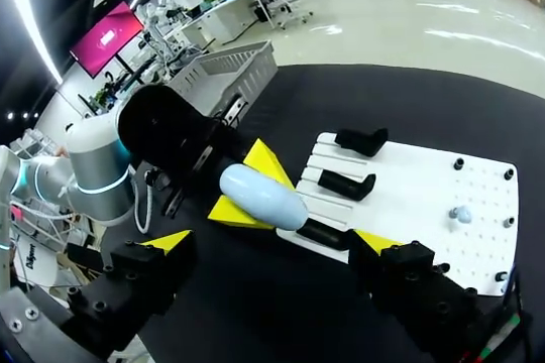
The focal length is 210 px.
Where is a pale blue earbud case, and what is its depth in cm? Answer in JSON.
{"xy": [263, 198], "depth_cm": 10.7}
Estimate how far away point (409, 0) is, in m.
1.96
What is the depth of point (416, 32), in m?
1.52
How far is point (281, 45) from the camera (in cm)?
234.1
